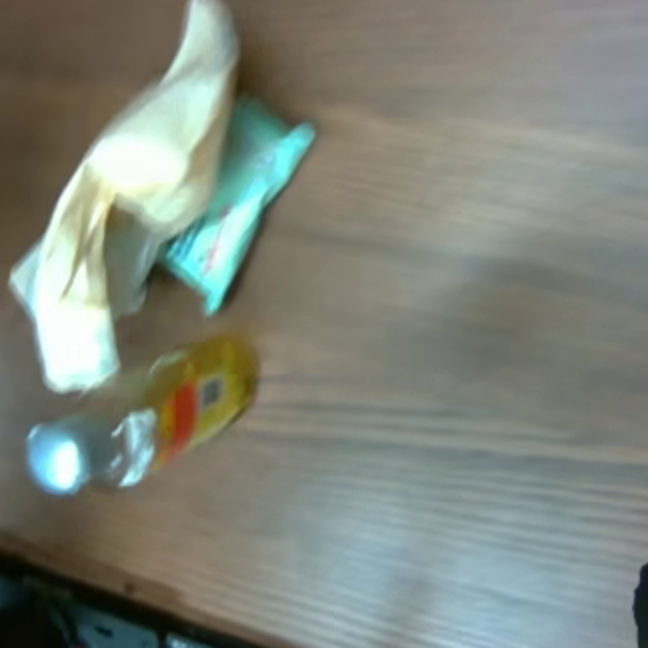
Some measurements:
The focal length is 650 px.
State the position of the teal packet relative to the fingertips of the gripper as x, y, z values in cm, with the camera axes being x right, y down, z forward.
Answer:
(-3.6, -14.9, 27.5)
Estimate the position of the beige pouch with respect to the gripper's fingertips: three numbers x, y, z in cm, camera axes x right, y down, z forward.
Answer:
(-8.7, -10.9, 20.6)
